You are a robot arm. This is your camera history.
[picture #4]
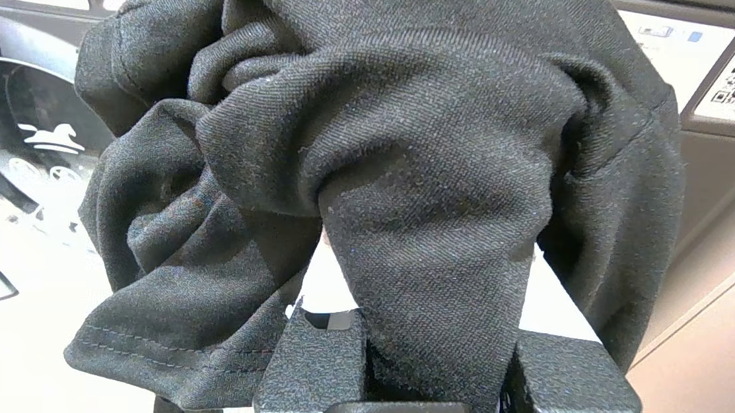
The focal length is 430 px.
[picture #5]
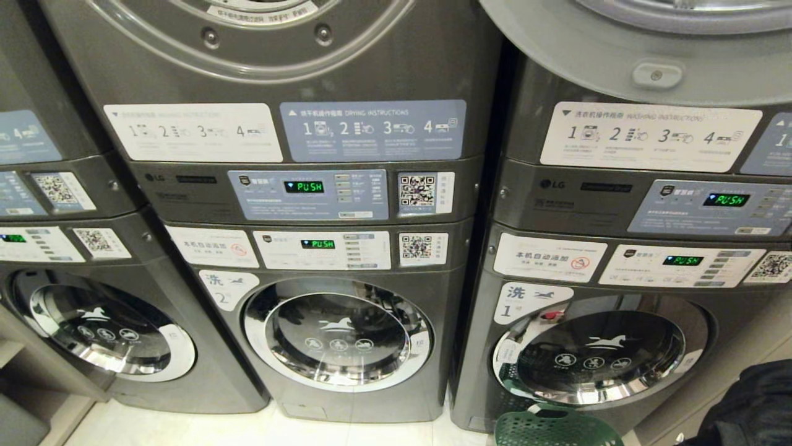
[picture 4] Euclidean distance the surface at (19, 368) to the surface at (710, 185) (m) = 1.476
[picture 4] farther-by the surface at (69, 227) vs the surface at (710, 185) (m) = 0.318
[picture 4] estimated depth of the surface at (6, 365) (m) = 1.069
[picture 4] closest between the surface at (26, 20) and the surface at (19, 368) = surface at (26, 20)
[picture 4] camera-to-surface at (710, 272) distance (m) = 0.653
